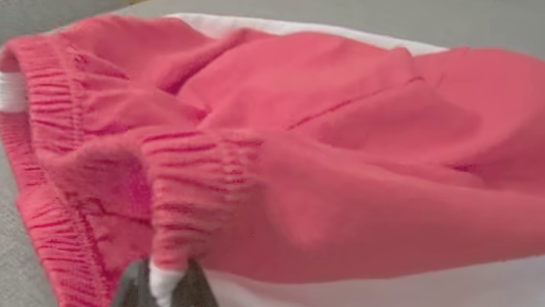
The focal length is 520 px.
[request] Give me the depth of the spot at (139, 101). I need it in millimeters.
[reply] 181 millimeters.
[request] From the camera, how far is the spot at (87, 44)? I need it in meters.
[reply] 0.207 meters.
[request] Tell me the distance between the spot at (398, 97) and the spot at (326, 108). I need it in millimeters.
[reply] 25 millimeters.
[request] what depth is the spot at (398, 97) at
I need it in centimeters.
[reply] 19.8 centimeters.
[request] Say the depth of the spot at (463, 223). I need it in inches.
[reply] 5.4 inches.
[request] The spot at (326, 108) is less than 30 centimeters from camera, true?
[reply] Yep.
